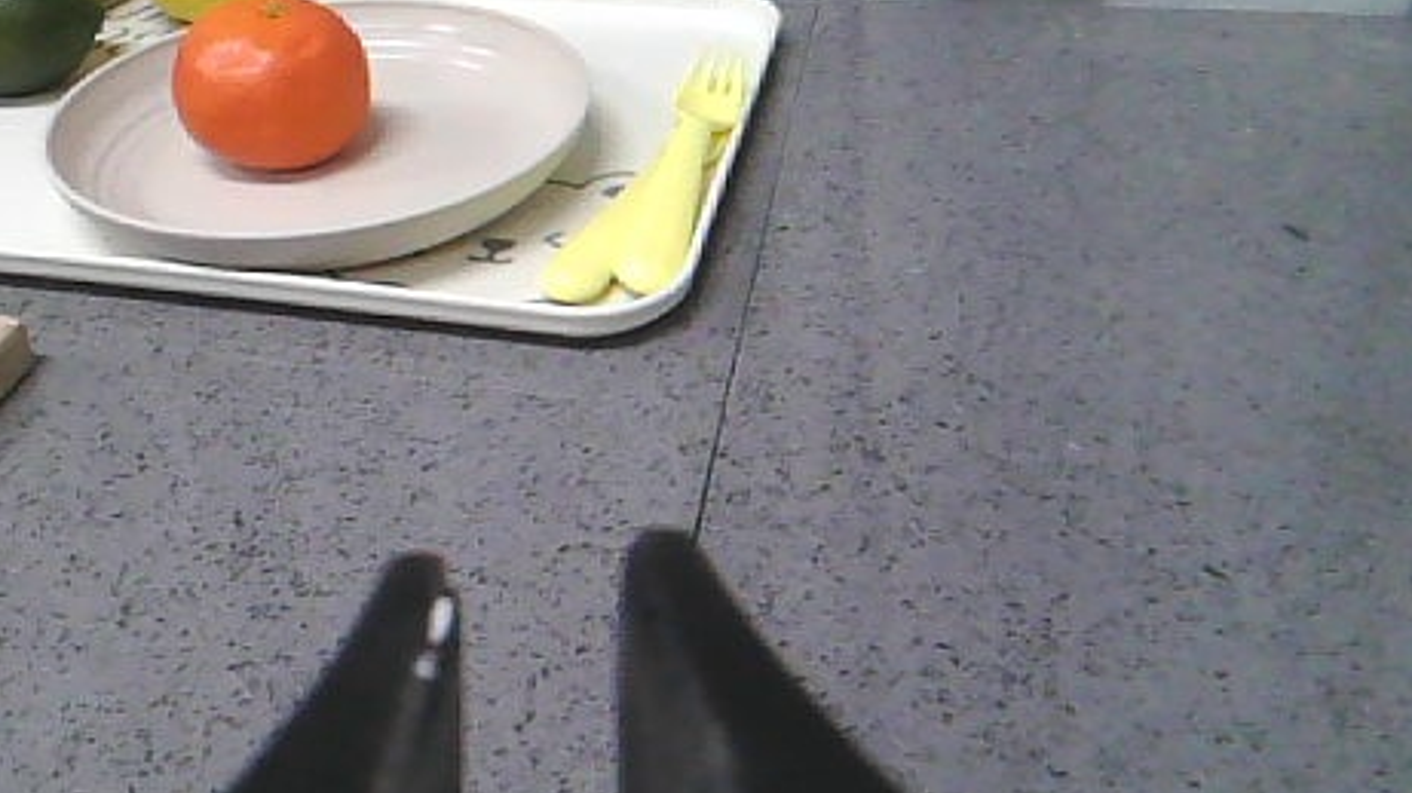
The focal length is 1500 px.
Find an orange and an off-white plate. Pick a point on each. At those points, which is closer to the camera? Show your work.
Orange: at (274, 78), depth ~ 52.1 cm
Off-white plate: at (479, 93), depth ~ 60.8 cm
Depths: 52.1 < 60.8
Closer to the camera: orange
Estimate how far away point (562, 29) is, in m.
0.664
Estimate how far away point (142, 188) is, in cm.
55.5
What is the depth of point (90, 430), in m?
0.434
